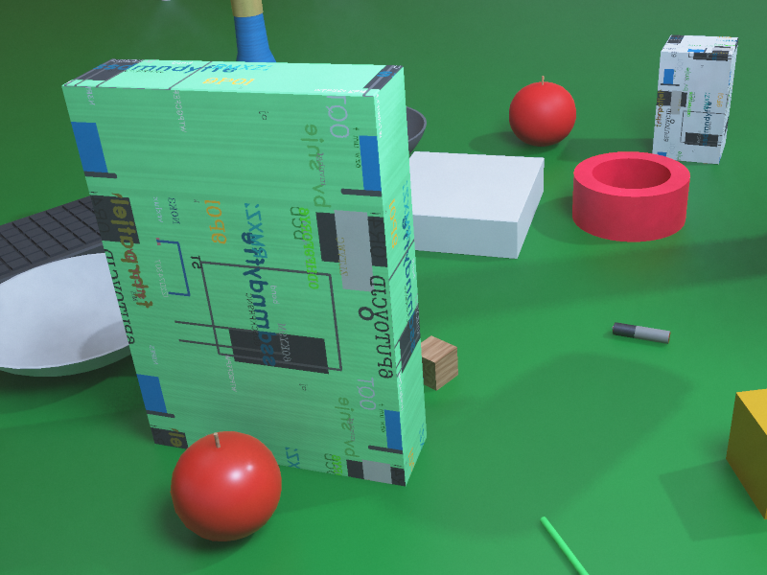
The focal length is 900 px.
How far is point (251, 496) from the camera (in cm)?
54.0
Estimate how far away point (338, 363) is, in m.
0.564
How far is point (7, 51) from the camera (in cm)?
169.9
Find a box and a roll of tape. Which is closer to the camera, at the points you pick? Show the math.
Box: pixel (694, 98), depth ≈ 98.8 cm
Roll of tape: pixel (630, 205), depth ≈ 85.3 cm
Compare the depths: 85.3 < 98.8
Closer to the camera: roll of tape
